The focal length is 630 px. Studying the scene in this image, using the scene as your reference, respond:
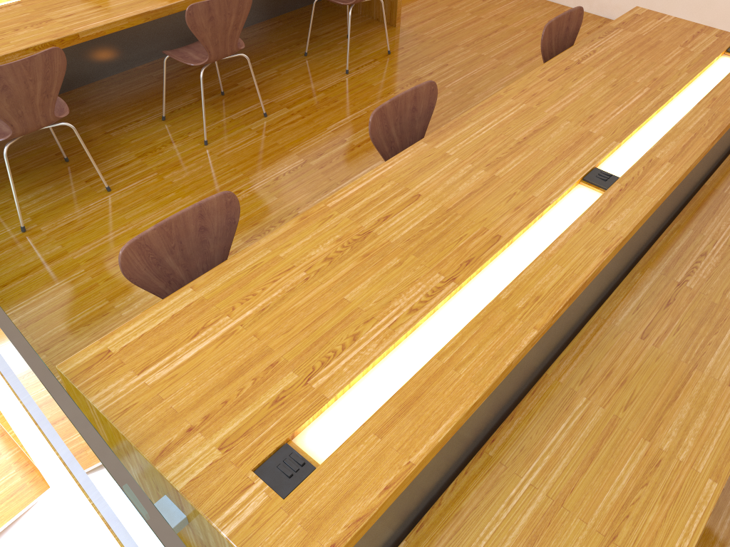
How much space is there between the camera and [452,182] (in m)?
2.01

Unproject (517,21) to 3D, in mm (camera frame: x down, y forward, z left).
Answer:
(-1852, 4632, -1120)

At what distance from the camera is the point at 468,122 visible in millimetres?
2296

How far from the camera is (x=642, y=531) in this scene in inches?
59.4

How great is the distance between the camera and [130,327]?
1.51 metres

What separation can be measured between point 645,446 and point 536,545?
0.44 metres

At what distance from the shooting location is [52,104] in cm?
256

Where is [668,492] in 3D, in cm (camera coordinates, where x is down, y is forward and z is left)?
(55, 159, -76)

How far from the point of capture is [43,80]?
2.46 metres

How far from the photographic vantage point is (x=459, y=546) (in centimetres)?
147

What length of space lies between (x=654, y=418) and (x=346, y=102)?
8.20 ft

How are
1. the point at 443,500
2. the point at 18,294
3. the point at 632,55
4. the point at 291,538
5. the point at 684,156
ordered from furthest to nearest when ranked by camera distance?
the point at 632,55
the point at 18,294
the point at 684,156
the point at 443,500
the point at 291,538

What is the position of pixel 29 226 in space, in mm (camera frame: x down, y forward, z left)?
(-204, 2722, 1444)

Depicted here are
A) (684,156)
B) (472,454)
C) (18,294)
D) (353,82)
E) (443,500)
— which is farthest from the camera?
(353,82)

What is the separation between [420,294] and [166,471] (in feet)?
2.43

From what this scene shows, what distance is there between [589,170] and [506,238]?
1.62 feet

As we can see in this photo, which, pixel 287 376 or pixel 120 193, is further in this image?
pixel 120 193

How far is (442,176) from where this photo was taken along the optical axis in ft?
6.66

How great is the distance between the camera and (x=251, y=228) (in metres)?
2.76

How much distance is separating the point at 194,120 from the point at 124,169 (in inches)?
21.3

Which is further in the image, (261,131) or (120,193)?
(261,131)

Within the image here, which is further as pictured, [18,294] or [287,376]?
[18,294]
